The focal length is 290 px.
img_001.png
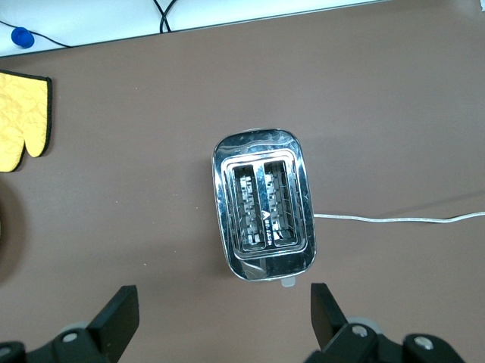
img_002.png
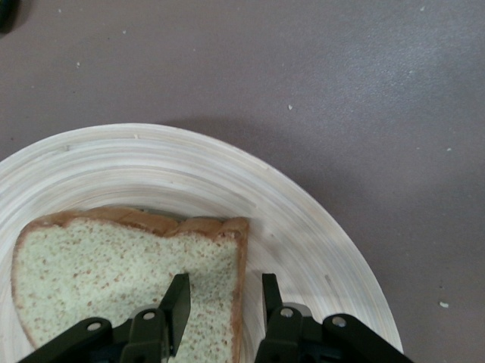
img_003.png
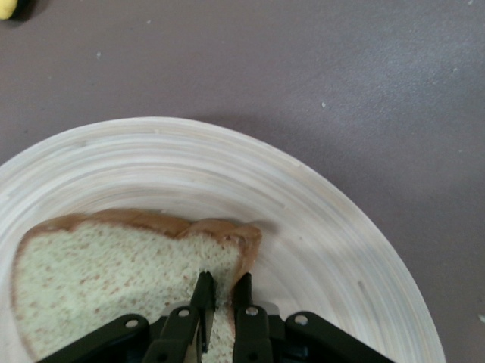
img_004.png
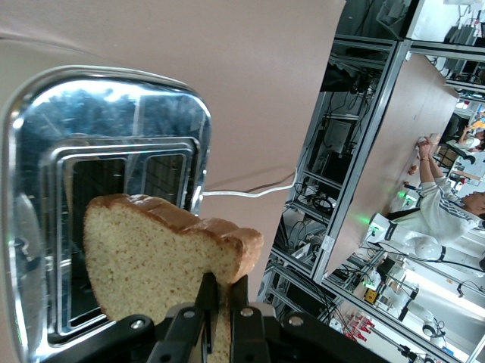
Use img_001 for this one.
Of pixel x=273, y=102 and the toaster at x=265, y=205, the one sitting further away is pixel x=273, y=102.
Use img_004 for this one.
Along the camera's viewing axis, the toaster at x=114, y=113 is 18.6cm out.
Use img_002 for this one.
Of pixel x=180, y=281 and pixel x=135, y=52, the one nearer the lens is pixel x=180, y=281.
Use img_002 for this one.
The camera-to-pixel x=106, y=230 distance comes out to 16.6cm.
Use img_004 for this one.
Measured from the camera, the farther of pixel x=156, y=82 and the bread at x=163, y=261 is pixel x=156, y=82.
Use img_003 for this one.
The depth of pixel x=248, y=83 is 17.3cm.
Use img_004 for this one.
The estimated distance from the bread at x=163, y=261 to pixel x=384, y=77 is 152.0cm.
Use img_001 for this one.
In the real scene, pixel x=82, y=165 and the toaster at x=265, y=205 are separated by 44.5cm, point to point.
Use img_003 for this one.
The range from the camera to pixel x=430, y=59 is 15.6cm.
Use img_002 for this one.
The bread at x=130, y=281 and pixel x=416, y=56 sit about 21.0cm from each other.
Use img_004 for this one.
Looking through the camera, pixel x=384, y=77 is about 139.2cm away.
